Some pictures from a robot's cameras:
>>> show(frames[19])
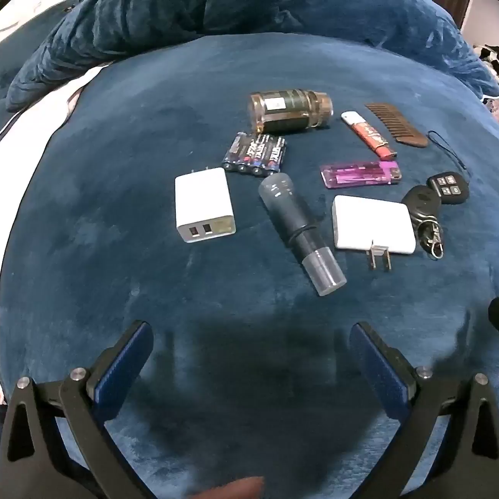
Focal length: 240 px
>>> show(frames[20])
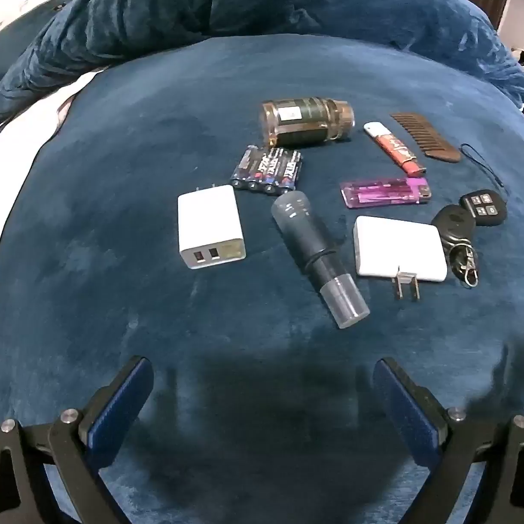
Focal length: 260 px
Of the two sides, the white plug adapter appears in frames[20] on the right.
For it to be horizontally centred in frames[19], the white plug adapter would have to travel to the left.
